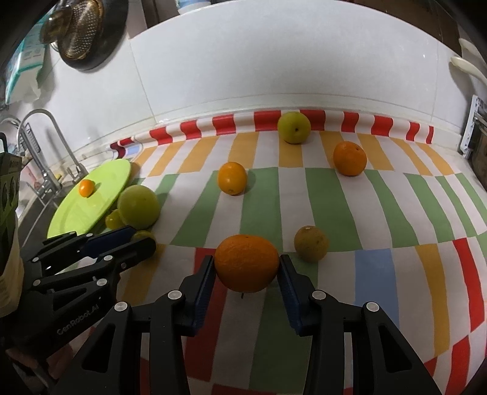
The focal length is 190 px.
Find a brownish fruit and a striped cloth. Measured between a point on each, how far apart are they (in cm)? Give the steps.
Brownish fruit: pixel (310, 248), depth ≈ 12.7 cm
Striped cloth: pixel (380, 213), depth ≈ 15.5 cm
Offset in the image plane ≈ 9.4 cm
Depth offset = 15.5 - 12.7 = 2.8 cm
Distance = sqrt(offset in the image plane^2 + depth offset^2) = sqrt(9.4^2 + 2.8^2) = 9.8 cm
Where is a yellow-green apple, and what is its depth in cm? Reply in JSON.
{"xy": [294, 127], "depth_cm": 23.5}
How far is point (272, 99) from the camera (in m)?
0.276
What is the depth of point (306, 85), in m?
0.248
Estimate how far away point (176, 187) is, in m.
0.232
